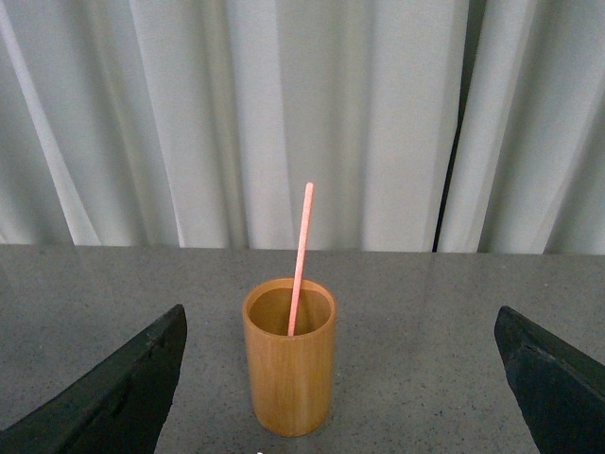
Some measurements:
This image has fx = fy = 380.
Query: L/R offset to the holder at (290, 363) from the tips? (in meters)
Result: Left by 0.019 meters.
Query: How much more forward travel do the fingers need to be level with the chopstick? (in meters)
Result: 0.216 meters.
Query: Robot, how far forward along the approach axis is the holder from your fingertips? (in meters)
Result: 0.135 meters.
Query: Homework: in the wrist camera image, how far above or below the gripper axis is the holder? (in meters)
Result: Down by 0.176 meters.
Query: Side of the chopstick with respect to the end effector: left or right?
Result: Left.
